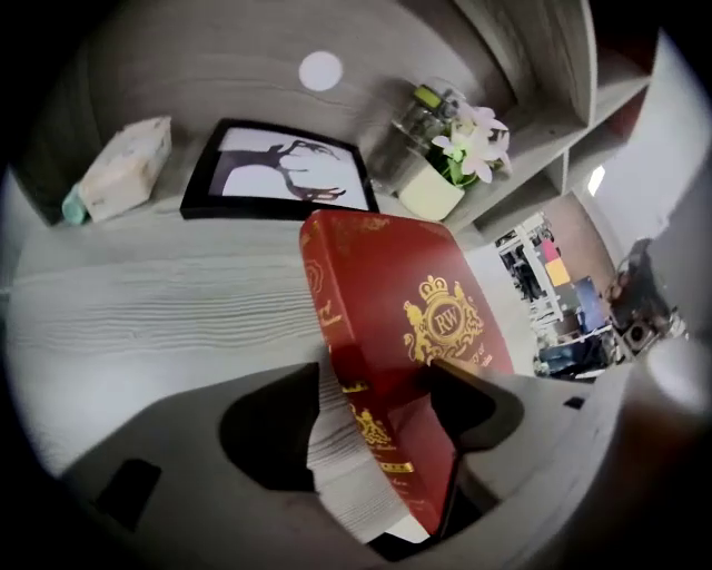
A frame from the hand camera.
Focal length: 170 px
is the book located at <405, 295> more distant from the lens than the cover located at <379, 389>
yes
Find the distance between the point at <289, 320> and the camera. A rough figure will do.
Around 11 centimetres.
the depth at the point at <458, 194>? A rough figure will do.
It's roughly 24 centimetres from the lens.
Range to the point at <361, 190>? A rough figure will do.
19 centimetres from the camera.
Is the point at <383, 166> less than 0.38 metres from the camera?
yes
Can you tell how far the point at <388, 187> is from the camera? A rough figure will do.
Estimated at 26 centimetres.
